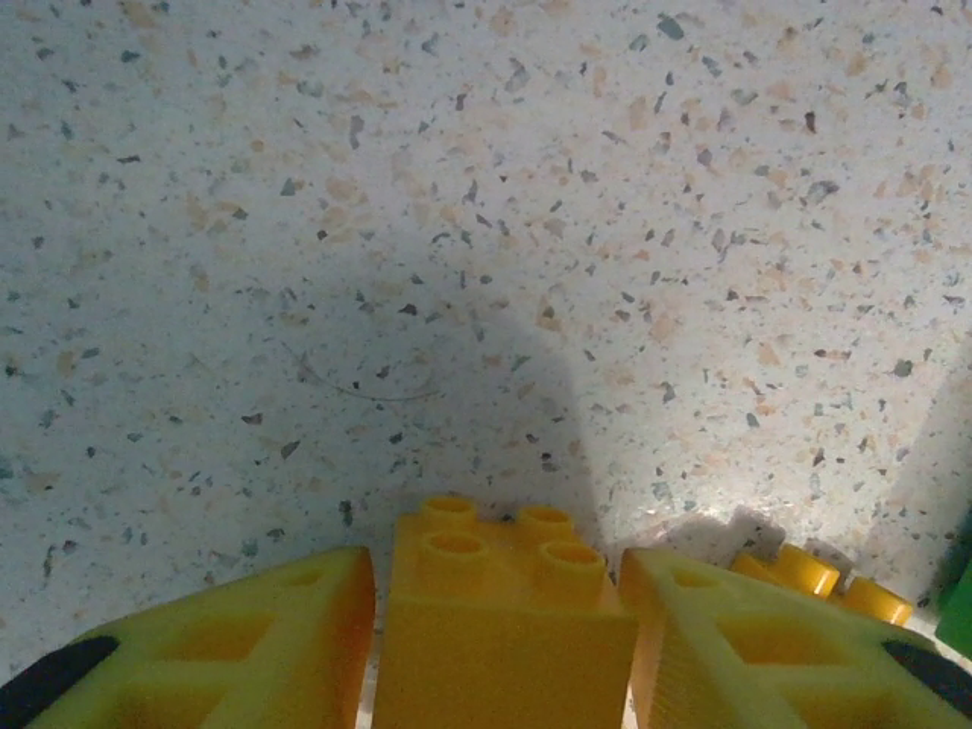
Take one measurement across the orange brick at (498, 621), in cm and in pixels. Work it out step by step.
Real span ≈ 3.1 cm
Edge pixels: (388, 610), (636, 636)
Span in the image = √((636 - 388)² + (636 - 610)²) = 249 px
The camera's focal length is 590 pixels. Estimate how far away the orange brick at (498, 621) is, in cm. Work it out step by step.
Depth = focal length · real span / span in the image = 590 · 3.1 / 249 = 7.3 cm
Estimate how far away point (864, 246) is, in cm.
10.5
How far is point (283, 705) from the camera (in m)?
0.06
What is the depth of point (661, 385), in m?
0.10
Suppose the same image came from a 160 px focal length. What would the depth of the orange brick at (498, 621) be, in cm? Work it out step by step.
Depth = focal length · real span / span in the image = 160 · 3.1 / 249 = 2.0 cm
